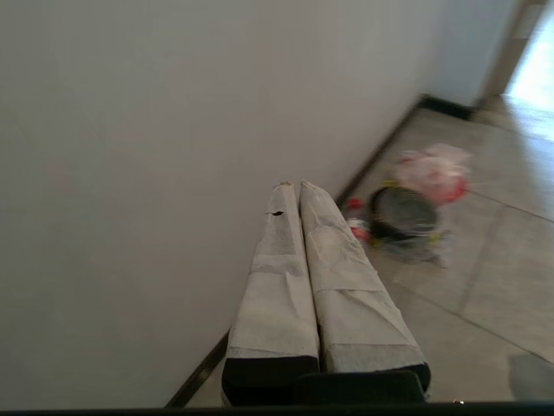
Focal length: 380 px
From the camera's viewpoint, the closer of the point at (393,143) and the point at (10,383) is the point at (10,383).
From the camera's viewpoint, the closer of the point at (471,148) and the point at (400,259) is the point at (400,259).
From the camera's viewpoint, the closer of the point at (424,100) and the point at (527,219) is the point at (527,219).
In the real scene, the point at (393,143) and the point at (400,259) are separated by 48.4 cm, point to point.
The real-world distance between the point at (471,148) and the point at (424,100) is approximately 27.9 cm.
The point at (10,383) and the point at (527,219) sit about 115.0 cm from each other.
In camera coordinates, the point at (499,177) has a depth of 114.0 cm.
